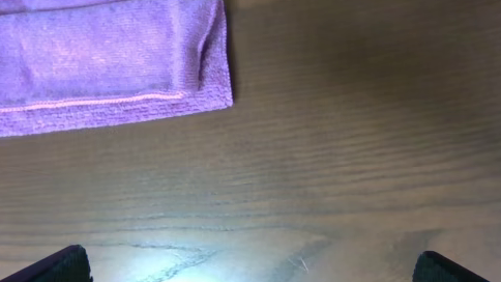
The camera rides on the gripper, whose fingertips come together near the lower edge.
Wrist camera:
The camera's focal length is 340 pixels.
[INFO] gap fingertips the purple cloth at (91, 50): 22 centimeters.
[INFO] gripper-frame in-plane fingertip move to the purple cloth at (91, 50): Left: 12 centimeters / up: 4 centimeters.
